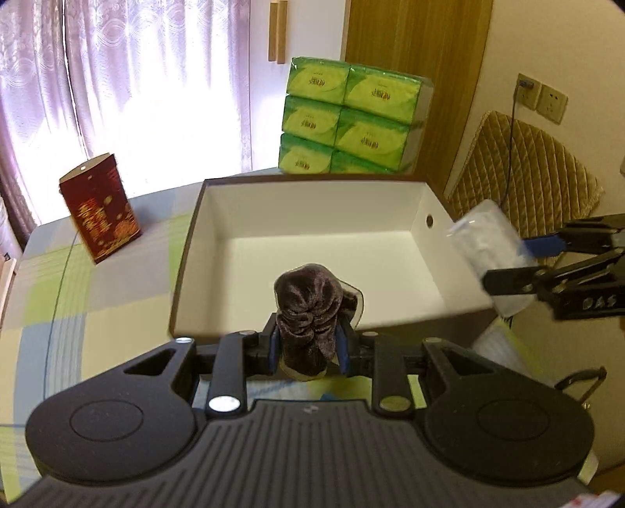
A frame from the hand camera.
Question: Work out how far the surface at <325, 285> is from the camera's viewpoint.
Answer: 13.0 cm.

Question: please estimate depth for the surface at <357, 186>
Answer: 40.4 cm.

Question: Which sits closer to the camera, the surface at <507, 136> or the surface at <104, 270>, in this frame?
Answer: The surface at <104, 270>.

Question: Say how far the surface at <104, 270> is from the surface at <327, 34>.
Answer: 58.8 cm.

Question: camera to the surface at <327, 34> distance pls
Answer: 46.8 cm.

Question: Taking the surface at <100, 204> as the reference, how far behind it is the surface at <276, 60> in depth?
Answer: 34.2 cm.

